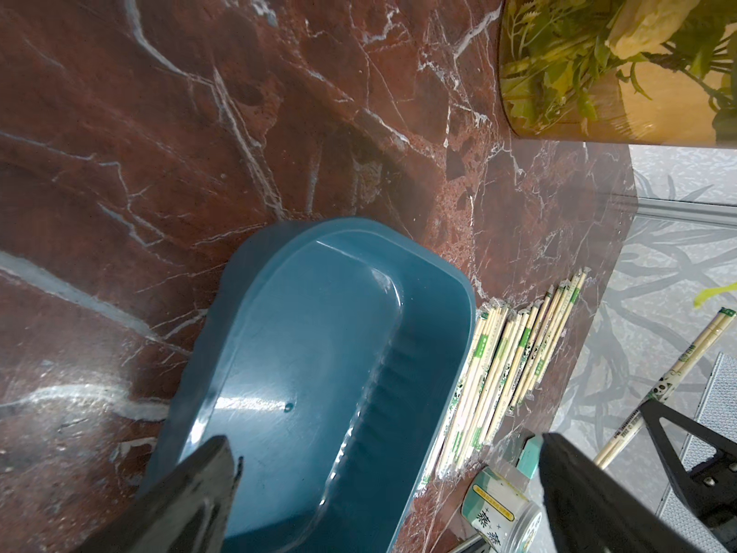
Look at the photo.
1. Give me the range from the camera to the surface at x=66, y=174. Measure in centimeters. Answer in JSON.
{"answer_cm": 12.3}
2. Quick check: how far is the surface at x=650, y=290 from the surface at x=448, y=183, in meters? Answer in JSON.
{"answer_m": 0.729}
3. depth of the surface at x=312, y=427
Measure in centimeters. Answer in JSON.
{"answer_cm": 22.4}
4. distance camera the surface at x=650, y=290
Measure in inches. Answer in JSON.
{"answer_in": 26.7}
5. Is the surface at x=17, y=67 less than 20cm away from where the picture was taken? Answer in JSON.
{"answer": true}
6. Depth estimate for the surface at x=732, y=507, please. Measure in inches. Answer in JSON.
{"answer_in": 8.8}
